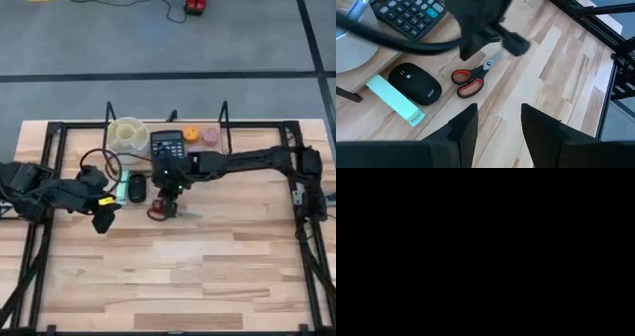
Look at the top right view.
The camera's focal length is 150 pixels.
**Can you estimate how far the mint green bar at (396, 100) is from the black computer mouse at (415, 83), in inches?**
2.2 in.

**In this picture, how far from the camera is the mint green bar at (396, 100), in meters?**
0.286 m.

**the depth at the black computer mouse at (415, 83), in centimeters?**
32.6 cm.

